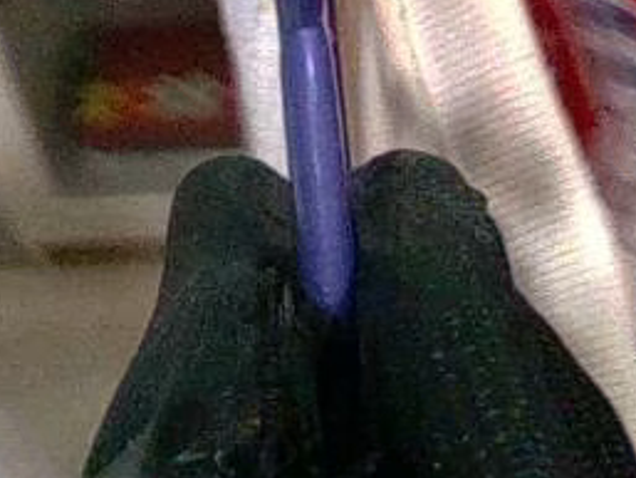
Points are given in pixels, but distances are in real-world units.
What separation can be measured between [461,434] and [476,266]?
1.7 cm

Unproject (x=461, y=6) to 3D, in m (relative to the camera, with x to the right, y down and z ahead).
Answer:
(0.019, -0.031, 0.132)

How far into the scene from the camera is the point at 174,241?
3.46 inches

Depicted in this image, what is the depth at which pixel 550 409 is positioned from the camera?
0.214ft

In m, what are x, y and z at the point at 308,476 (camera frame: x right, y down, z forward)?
(-0.001, 0.015, 0.065)

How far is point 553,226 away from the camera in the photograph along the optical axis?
0.14m

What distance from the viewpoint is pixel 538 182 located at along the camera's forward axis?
137 millimetres

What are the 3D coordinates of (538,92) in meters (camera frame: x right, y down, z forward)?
(0.029, -0.020, 0.135)

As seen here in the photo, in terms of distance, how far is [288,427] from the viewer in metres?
0.07

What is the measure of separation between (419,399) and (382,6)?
0.269 feet

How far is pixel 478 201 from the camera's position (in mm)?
91

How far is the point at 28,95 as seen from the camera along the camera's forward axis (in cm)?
103.7

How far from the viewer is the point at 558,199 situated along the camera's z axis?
13.7 centimetres

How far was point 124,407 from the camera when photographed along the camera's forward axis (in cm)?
6.7
